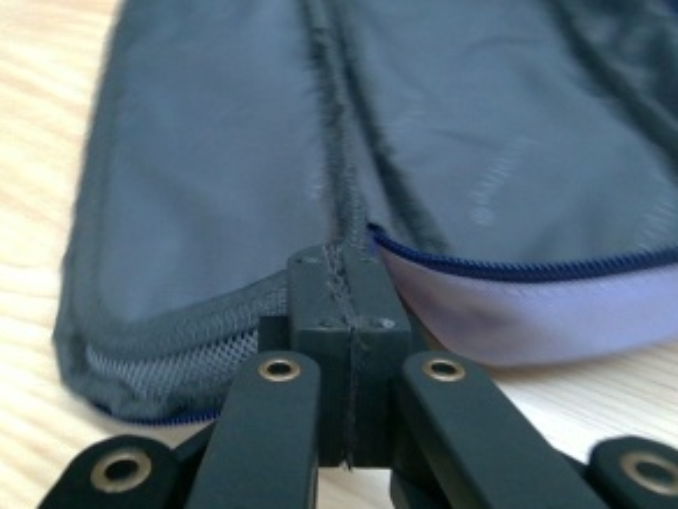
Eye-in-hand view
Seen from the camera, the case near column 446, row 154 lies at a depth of 7.9 in.
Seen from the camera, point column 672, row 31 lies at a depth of 8.5 in.
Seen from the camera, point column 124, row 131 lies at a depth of 8.0 in.
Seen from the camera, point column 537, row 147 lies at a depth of 7.9 in.
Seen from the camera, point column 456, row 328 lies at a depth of 5.3 in.
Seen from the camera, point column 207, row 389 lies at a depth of 4.9 in.
